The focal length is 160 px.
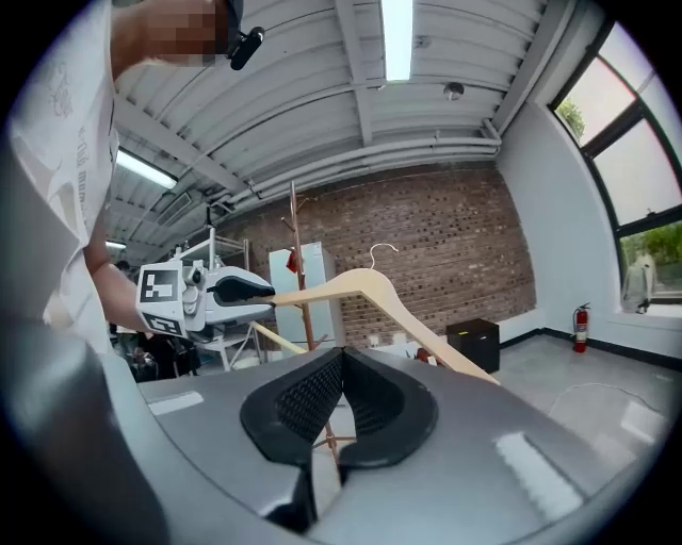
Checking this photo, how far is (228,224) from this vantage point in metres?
2.420

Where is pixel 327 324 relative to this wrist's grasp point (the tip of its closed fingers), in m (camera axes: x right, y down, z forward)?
(-0.120, 0.423, 1.175)

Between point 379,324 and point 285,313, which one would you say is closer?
point 285,313

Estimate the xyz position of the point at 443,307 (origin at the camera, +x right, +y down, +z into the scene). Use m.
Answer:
(1.150, 0.463, 1.636)

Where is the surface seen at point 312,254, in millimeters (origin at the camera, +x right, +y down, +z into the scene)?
(-260, -101, 1358)

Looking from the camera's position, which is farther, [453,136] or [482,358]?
[453,136]

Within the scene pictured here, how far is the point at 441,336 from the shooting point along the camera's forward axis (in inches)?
63.09

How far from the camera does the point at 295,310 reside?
134.0 cm

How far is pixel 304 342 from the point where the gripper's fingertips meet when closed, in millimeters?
1380

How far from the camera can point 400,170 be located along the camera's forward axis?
1.892m

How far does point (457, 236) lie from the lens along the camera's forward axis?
1.672 m

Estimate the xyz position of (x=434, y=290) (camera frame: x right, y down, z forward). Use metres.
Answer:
(1.037, 0.267, 1.681)

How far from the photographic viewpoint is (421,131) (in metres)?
1.612

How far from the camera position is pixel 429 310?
1.667 meters

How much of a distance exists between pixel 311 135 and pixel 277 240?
4.670 ft

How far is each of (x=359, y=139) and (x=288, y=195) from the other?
125.2cm

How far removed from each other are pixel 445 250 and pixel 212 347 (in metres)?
3.044

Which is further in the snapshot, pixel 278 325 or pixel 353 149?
pixel 353 149

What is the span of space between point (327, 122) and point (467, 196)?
1.929m

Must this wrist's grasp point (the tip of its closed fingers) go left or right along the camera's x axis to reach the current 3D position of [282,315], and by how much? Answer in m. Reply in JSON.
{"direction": "left", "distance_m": 0.533}

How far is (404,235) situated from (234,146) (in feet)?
7.684

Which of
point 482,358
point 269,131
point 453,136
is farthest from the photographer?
point 453,136

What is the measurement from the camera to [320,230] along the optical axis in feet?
6.678

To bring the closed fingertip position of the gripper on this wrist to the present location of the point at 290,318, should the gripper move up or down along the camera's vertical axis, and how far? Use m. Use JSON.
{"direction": "down", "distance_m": 0.409}

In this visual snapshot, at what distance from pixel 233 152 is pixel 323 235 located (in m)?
1.611

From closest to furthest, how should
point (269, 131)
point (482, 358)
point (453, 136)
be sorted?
1. point (482, 358)
2. point (269, 131)
3. point (453, 136)

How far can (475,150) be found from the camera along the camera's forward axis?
1.423 meters
